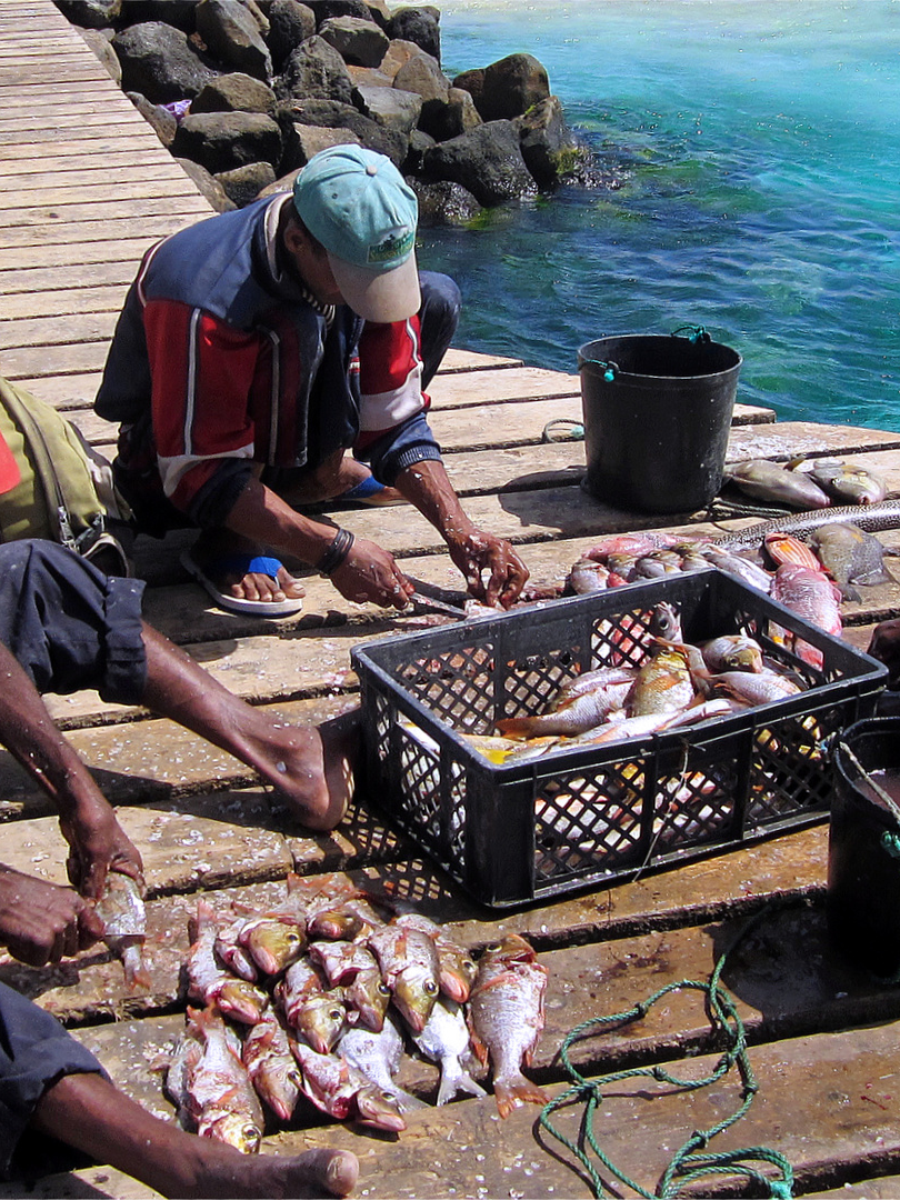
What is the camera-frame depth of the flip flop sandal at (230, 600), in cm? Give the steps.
Opposite edges: (180, 556), (302, 607)
Physical size across the line of sight ≈ 35.0 cm
Size in pixels = √((302 − 180)² + (607 − 556)²) = 132 px
Focal length ≈ 1470 px
Depth = focal length × physical size / size in pixels = 1470 × 35.0 / 132 = 389.8 cm
